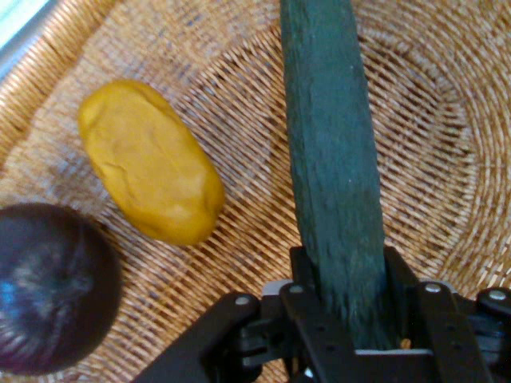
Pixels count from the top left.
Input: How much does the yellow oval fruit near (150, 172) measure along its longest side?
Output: 9.1 cm.
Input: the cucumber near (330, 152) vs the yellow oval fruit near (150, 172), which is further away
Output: The yellow oval fruit is farther.
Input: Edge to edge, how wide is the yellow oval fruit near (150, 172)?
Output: Probably around 4.8 cm.
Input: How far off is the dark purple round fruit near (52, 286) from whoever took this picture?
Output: 21.4 cm.
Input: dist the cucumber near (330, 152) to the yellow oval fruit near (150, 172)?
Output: That's roughly 10.0 cm.
